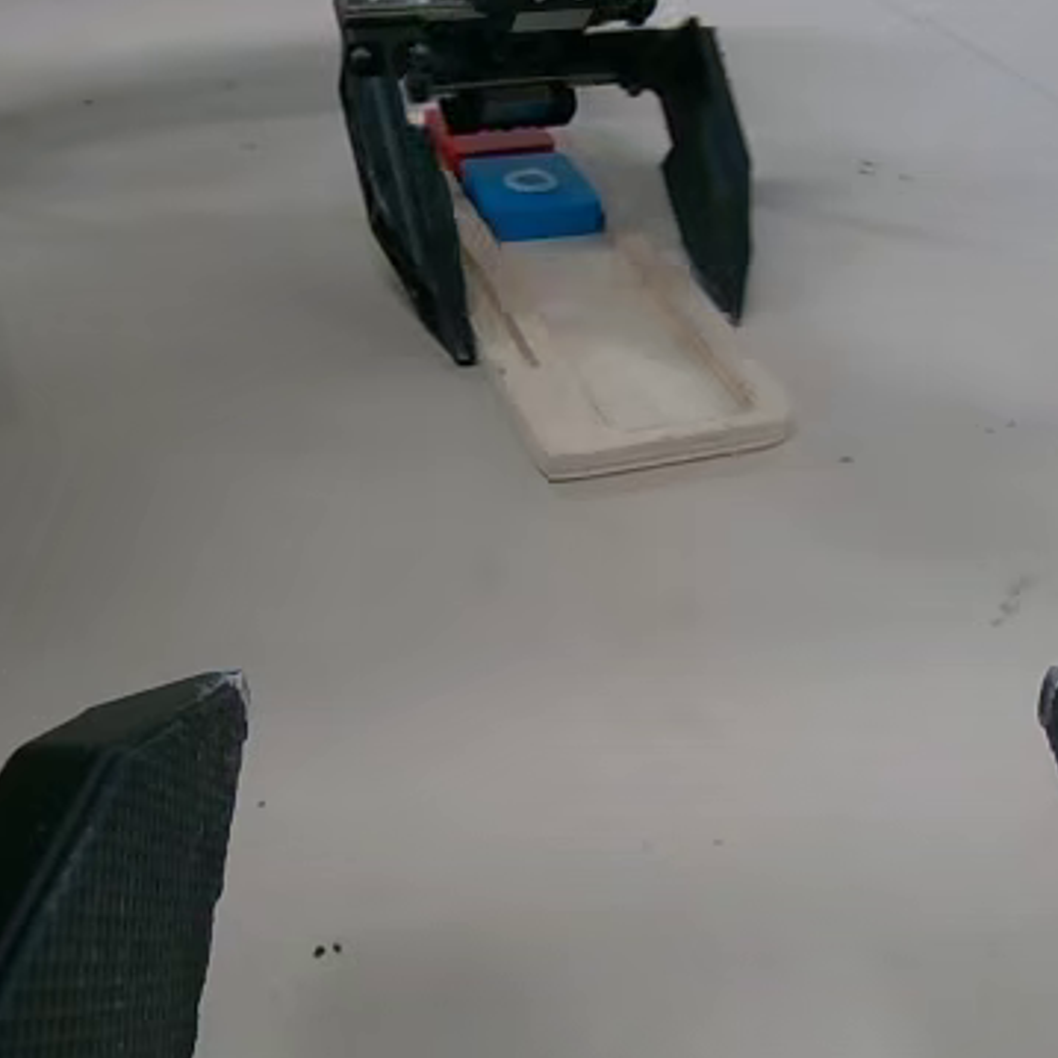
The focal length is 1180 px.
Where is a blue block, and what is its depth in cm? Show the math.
Position in the image: (531, 195)
Endpoints: (473, 201), (597, 193)
Apparent size = sqrt((597 - 473)**2 + (201 - 193)**2) = 124 px
True size ~ 3.3 cm
Distance = focal length * true size / apparent size = 1180 * 3.3 / 124 = 31.4 cm
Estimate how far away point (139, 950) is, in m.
0.076
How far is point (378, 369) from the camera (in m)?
0.263
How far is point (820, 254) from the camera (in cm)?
31.7
